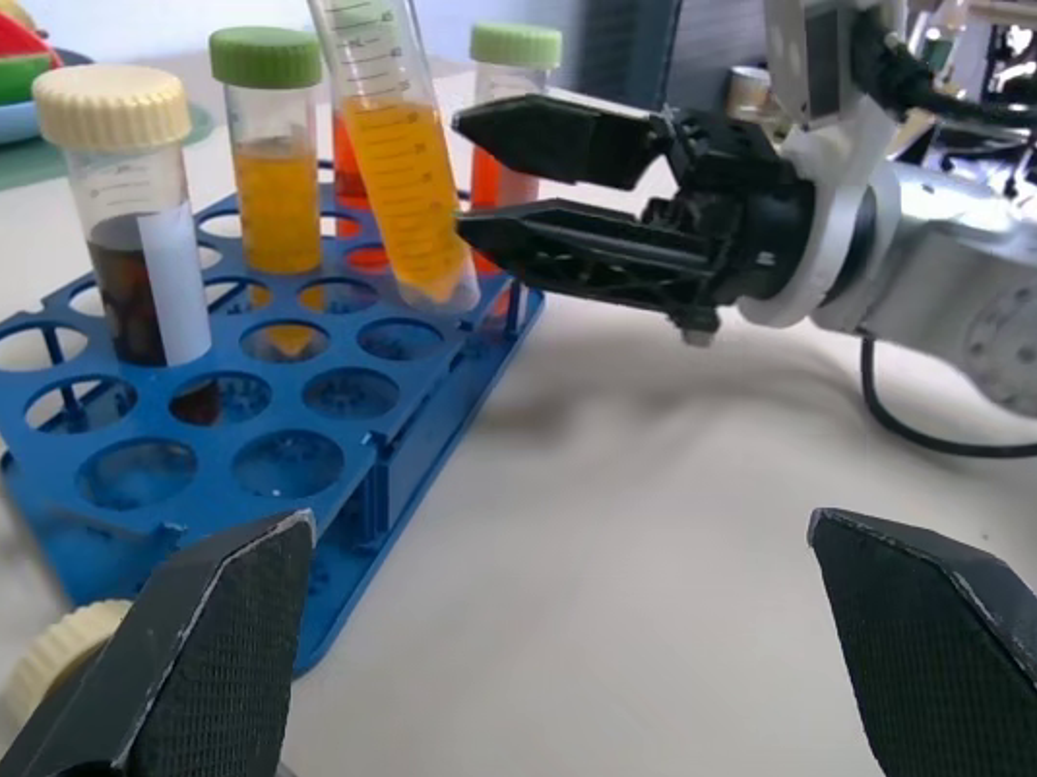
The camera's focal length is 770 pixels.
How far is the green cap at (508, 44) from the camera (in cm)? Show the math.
Real span ≈ 3.3 cm
Endpoints: (472, 41), (561, 49)
Span in the image = √((561 - 472)² + (49 - 41)²) = 89 px
Distance = focal length × real span / span in the image = 770 × 3.3 / 89 = 28.6 cm
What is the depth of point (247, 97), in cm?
23.8
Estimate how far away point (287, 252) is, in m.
0.28
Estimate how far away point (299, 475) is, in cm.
20.5
